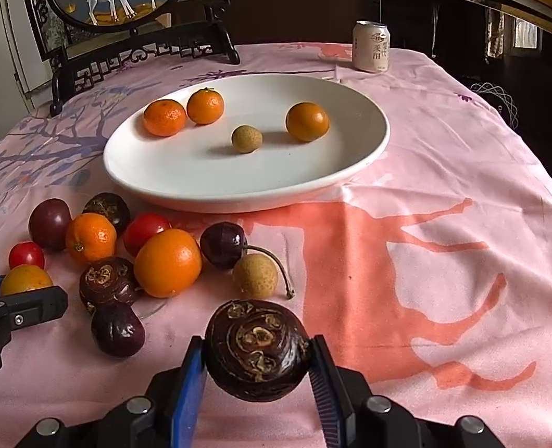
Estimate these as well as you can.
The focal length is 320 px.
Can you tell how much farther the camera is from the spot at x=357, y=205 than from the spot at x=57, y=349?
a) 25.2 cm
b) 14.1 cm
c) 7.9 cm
c

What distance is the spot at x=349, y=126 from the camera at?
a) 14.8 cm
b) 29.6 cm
b

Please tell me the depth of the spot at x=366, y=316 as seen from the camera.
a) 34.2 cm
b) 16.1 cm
b

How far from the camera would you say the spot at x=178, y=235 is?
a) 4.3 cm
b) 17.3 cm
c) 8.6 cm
b

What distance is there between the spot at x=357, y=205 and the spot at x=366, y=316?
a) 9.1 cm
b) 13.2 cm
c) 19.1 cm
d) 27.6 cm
a

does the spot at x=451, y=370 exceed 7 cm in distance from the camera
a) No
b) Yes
b

